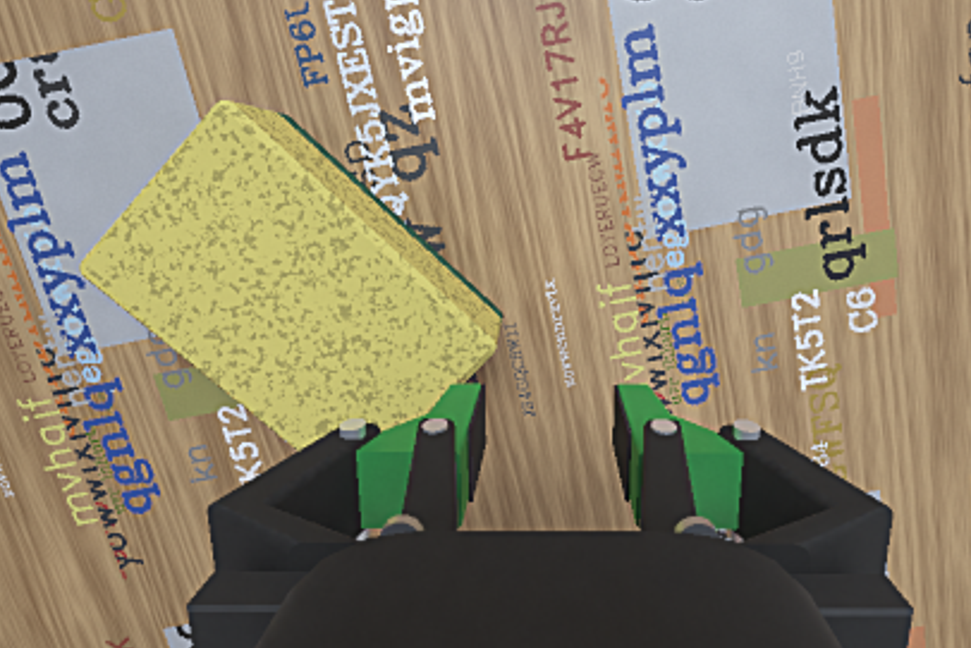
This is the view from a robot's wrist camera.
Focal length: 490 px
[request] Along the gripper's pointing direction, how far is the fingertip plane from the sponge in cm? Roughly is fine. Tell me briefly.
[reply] Approximately 2 cm.
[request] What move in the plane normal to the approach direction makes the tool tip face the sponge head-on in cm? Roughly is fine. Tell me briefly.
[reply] 7 cm to the left and 3 cm up.
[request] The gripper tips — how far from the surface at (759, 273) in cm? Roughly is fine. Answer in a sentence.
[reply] I estimate 9 cm.
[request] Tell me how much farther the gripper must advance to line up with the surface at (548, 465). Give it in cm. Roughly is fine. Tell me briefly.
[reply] The surface at (548, 465): 5 cm.
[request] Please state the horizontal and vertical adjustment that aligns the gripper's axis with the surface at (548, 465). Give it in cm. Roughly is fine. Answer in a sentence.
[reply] Move 0 cm to the left and 5 cm down to align with the surface at (548, 465).
